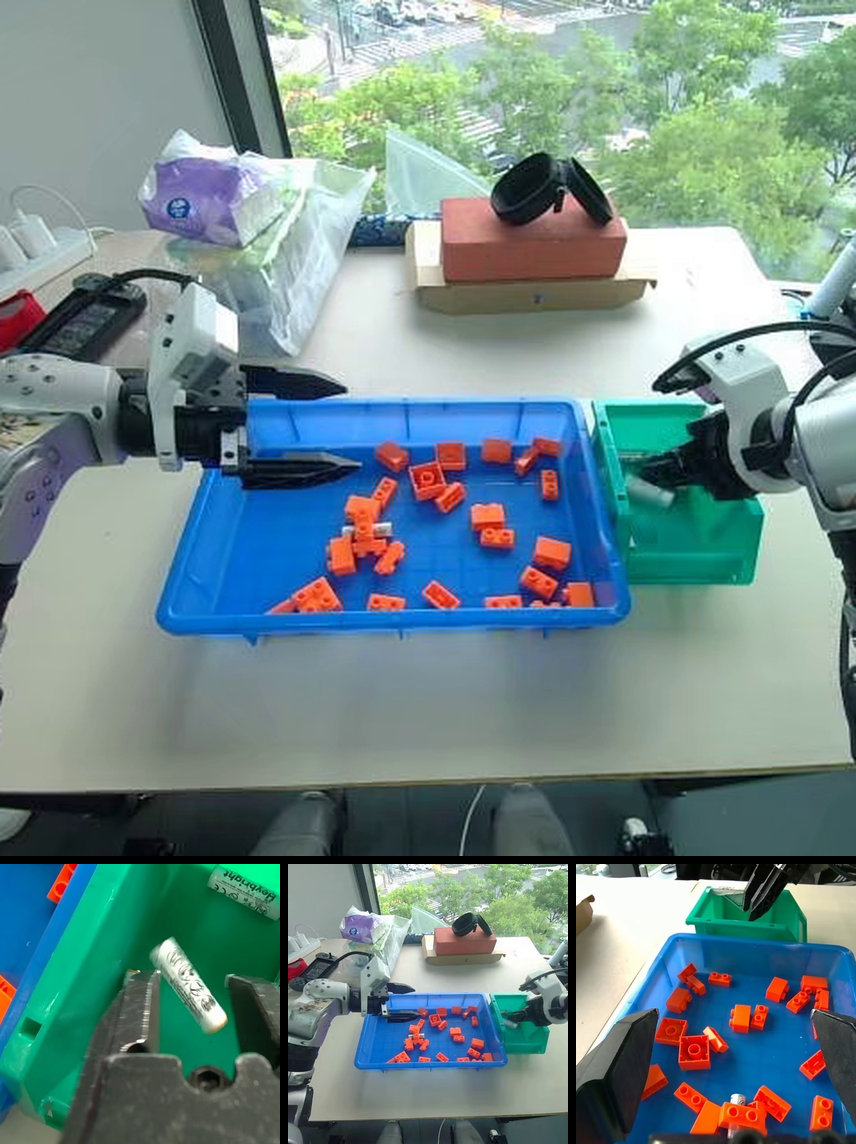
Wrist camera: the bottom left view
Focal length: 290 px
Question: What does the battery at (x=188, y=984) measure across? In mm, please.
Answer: about 14 millimeters

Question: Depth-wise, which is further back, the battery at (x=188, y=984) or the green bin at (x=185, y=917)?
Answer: the green bin

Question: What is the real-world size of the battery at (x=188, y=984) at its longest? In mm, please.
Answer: about 48 millimeters

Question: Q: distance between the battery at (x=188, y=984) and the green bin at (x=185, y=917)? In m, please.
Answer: about 0.069 meters

